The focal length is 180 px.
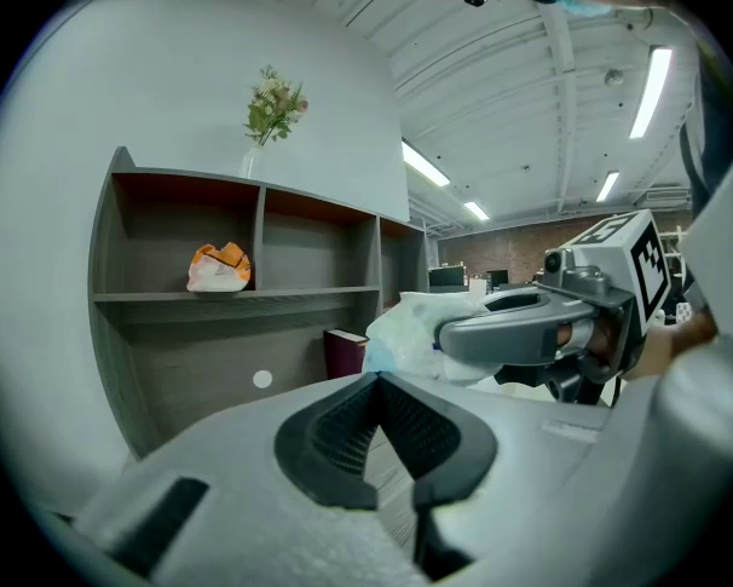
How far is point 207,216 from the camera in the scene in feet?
1.04

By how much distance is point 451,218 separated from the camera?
13.552 feet

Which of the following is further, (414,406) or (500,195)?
(500,195)

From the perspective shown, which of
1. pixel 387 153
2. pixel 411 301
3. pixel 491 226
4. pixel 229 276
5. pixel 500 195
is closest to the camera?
pixel 411 301

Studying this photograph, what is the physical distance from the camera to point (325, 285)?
0.54 meters

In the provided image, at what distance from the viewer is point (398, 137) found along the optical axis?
30.36 inches

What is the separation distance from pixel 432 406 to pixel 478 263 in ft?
17.76

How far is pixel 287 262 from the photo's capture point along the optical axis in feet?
1.51

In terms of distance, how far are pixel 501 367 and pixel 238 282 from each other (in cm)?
34.7

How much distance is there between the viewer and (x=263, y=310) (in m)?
0.41

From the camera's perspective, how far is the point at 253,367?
0.40 metres

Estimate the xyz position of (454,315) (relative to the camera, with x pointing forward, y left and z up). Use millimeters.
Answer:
(120, -61, -16)

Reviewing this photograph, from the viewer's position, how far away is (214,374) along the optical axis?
334mm

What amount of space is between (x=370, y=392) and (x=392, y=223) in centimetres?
54.0

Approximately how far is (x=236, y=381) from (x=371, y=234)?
1.727 ft

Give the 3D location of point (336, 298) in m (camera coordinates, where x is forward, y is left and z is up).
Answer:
(0.550, 0.090, -0.015)

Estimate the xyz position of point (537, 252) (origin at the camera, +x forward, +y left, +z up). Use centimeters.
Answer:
(348.3, -427.7, 99.9)

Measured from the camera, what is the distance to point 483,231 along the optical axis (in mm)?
4217

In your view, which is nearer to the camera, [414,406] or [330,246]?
[414,406]

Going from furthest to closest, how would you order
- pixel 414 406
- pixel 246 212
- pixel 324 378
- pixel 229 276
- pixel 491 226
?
pixel 491 226 → pixel 324 378 → pixel 246 212 → pixel 229 276 → pixel 414 406

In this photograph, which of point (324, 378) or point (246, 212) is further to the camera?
point (324, 378)

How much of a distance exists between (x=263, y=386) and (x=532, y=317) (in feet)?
1.76

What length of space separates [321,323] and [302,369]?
0.14 m
